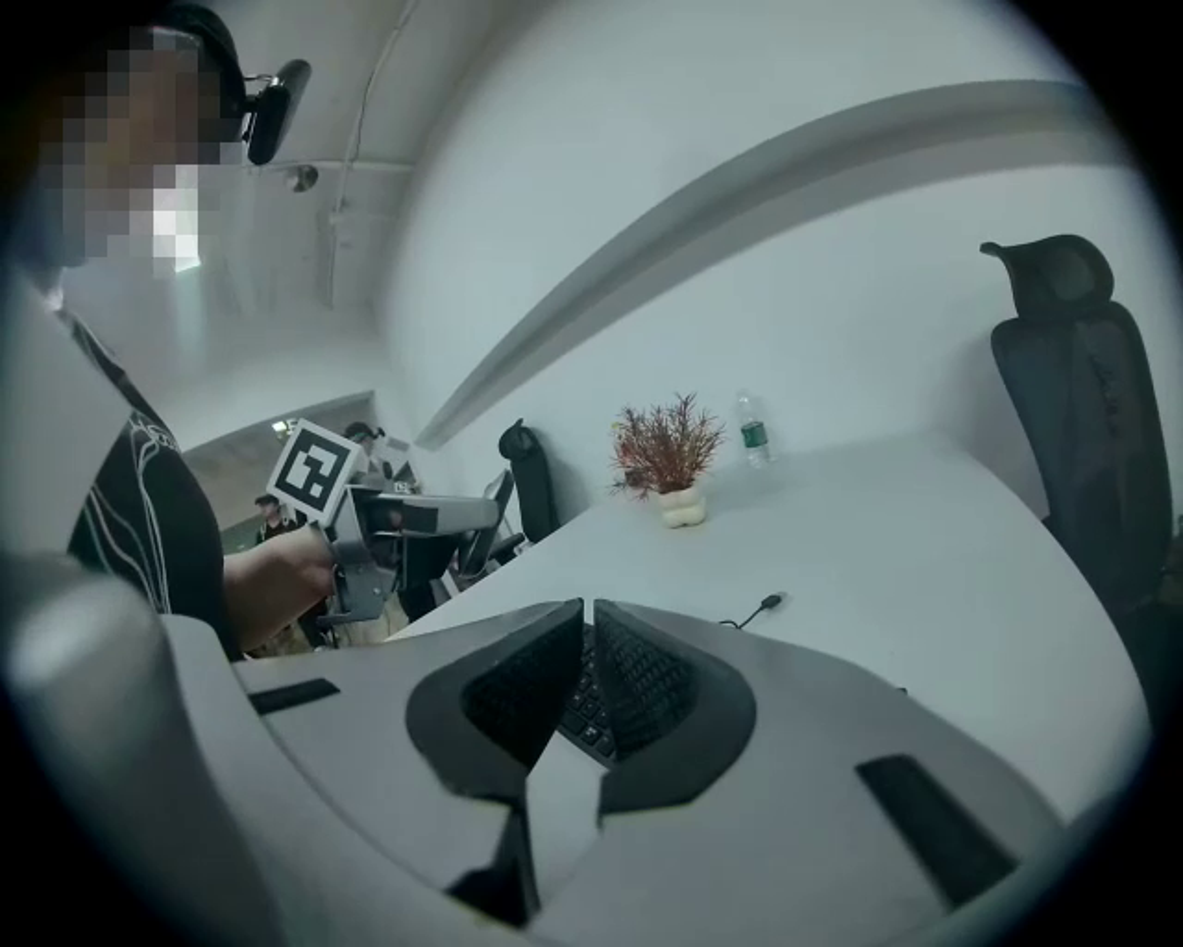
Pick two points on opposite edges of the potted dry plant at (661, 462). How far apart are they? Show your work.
Actual size ≈ 19.8 cm
Edges: (616, 465), (712, 459)
Apparent size = sqrt((712 - 616)^2 + (465 - 459)^2) = 96 px
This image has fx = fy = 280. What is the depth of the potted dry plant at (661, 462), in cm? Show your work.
Distance = focal length * actual size / apparent size = 280 * 19.8 / 96 = 57.8 cm
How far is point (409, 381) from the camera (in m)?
1.99
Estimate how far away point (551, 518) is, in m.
1.23
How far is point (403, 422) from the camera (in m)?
2.39
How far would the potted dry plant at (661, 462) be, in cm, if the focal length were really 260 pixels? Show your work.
Distance = focal length * actual size / apparent size = 260 * 19.8 / 96 = 53.6 cm
